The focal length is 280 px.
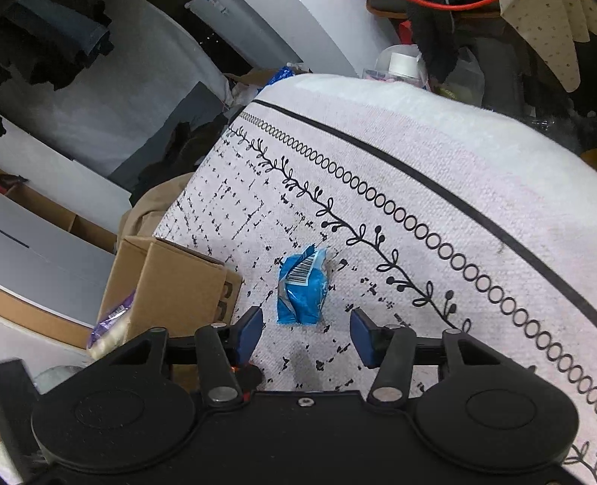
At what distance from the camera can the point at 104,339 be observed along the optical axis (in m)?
0.240

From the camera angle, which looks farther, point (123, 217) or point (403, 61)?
point (123, 217)

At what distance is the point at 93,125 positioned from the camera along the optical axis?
1329 mm

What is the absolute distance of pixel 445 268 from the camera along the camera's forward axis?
15.4 centimetres

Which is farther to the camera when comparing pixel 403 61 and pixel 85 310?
pixel 85 310

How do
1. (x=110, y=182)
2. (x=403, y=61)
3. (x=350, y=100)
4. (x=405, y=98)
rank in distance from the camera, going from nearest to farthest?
1. (x=405, y=98)
2. (x=350, y=100)
3. (x=403, y=61)
4. (x=110, y=182)

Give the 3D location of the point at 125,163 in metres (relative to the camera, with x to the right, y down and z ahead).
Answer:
(-1.150, -0.523, 1.556)

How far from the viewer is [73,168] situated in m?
1.278

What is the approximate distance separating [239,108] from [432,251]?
144.9 cm

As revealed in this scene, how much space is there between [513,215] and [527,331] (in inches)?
2.77

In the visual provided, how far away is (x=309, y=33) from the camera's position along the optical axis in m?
0.620

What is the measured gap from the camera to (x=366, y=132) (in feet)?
0.742

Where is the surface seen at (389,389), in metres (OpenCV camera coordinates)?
(0.021, 0.035, 0.057)

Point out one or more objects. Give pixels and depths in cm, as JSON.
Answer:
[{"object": "purple wrapper", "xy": [112, 321], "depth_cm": 25.4}, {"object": "cardboard box", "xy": [174, 287], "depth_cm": 19.5}, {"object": "cloth", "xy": [429, 179], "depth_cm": 17.6}, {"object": "blue snack", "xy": [303, 289], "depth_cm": 18.4}]

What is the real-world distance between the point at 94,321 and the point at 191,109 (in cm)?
138.9

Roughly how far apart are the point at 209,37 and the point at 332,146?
1.811 meters

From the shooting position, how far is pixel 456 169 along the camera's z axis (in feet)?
0.541

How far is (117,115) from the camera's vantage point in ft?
4.591
